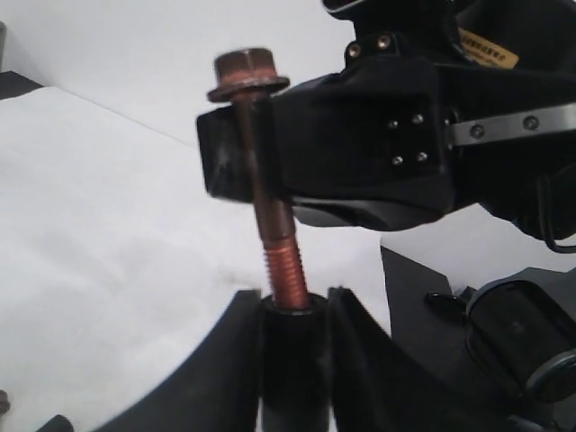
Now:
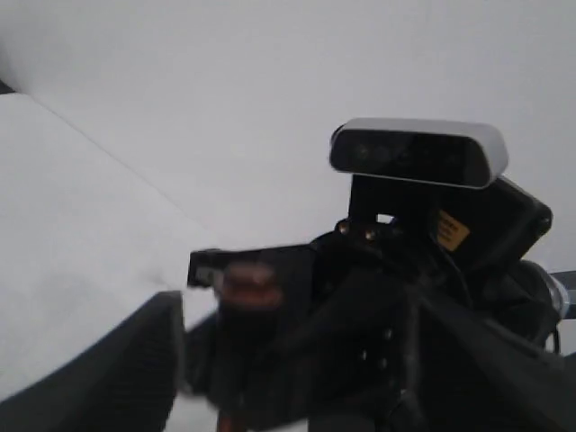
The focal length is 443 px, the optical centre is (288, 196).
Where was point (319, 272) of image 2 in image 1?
moved
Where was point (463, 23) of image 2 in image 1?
out of view
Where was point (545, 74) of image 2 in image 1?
out of view
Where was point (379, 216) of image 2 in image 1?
moved
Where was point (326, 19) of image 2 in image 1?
out of view
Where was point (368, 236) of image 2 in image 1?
moved
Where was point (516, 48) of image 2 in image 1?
out of view
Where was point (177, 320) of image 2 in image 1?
on the gripper
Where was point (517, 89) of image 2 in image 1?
out of view
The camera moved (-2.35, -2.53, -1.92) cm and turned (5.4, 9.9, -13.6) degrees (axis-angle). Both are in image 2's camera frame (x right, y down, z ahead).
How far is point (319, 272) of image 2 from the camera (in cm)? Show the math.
Same point in image 1: it moved, so can't triangulate
Depth by eye ≈ 19.2 cm
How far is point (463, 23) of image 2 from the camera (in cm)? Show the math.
Same point in image 1: out of view, so can't triangulate
Depth by eye ≈ 49.2 cm
